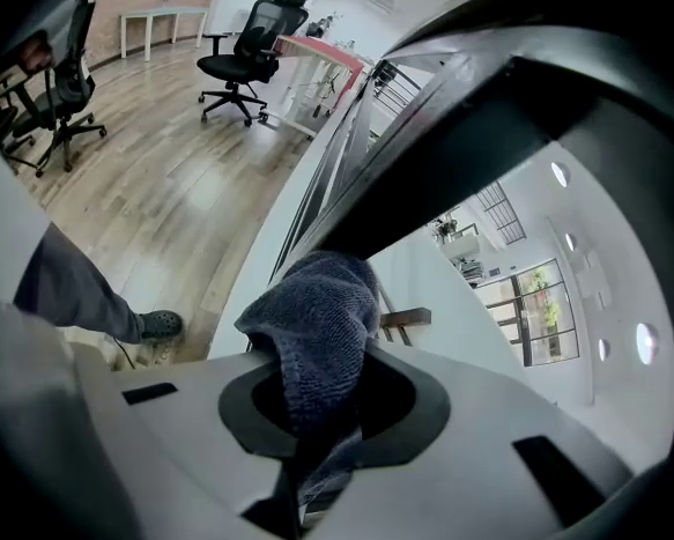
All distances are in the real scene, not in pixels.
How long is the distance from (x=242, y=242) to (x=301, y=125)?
4.047 ft

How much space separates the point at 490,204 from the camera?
4057 mm

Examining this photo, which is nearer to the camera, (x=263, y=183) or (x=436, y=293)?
(x=263, y=183)

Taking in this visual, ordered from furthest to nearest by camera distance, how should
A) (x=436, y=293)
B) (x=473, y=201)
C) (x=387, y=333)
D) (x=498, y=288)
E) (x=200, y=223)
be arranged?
(x=498, y=288), (x=473, y=201), (x=387, y=333), (x=436, y=293), (x=200, y=223)

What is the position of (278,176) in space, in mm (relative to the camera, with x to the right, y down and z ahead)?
(-416, -648, 1085)

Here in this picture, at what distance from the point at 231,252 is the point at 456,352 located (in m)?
1.688

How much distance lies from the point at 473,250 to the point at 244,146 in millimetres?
7863

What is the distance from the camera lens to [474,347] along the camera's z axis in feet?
3.436

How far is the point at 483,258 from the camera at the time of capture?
5.713 meters

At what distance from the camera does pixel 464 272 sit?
5.938m

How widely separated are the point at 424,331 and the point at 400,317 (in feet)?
0.957

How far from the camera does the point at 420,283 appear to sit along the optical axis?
176.2 centimetres

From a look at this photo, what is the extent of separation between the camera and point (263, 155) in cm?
107.6

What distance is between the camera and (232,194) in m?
0.892

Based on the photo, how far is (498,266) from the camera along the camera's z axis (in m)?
5.078

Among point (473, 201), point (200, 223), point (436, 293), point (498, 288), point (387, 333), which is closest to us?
point (200, 223)

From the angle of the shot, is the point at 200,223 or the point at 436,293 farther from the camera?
the point at 436,293

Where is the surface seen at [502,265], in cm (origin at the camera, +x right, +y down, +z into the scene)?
(609.3, -7.1, 495.8)

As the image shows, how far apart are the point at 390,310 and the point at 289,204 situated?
1624mm

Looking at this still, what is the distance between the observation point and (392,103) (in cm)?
276.8

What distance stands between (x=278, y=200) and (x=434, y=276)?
5.188ft

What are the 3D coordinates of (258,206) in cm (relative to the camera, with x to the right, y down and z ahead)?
(-47.2, -37.5, 95.2)
